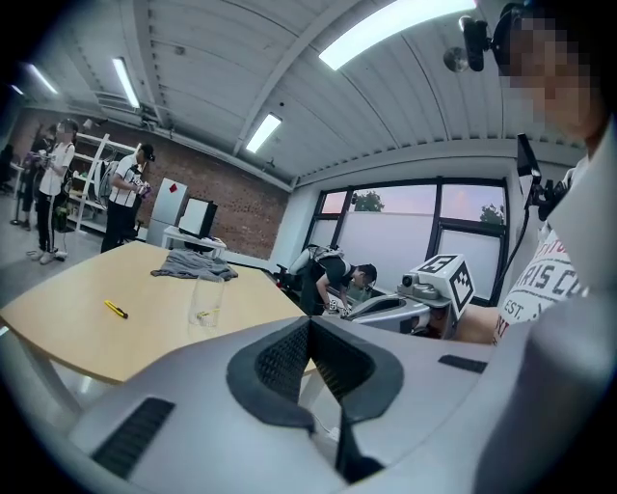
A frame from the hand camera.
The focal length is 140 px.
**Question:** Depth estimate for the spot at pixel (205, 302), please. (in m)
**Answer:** 0.39 m.

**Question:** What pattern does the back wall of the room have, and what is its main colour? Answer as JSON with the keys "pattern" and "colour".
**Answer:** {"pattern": "brick", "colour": "reddish-brown"}

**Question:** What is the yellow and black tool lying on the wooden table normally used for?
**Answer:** It looks like a utility knife, which is normally used for cutting things such as cardboard, paper or tape.

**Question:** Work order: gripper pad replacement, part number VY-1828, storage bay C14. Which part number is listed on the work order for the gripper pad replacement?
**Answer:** VY-1828

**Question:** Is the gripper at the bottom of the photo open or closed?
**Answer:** Partly open

